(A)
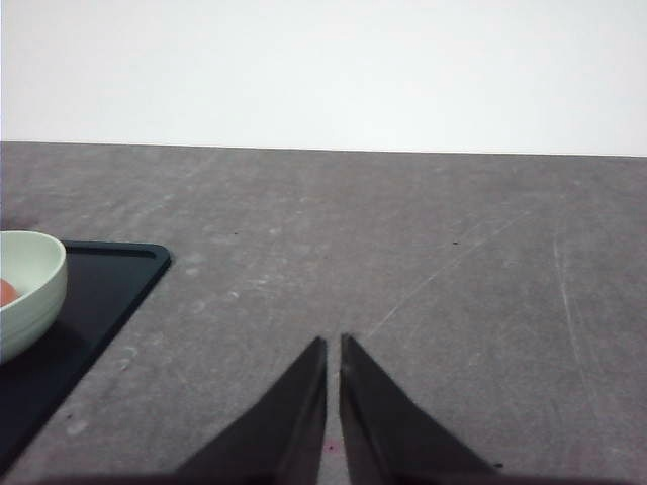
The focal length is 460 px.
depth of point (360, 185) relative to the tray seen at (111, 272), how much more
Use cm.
19.0 centimetres.
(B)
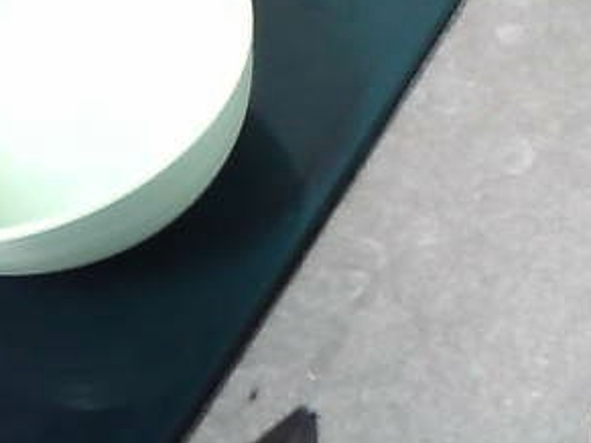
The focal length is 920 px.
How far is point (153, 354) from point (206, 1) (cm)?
11.1 centimetres.
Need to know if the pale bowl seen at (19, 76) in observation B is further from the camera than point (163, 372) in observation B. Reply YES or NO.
YES.
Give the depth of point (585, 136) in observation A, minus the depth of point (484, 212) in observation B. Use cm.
38.3 centimetres.
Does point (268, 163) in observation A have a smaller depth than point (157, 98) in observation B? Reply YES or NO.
NO.
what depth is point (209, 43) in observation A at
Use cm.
66.6 centimetres.
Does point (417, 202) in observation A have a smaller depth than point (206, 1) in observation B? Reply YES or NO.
NO.
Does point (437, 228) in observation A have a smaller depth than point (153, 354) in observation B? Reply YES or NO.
NO.
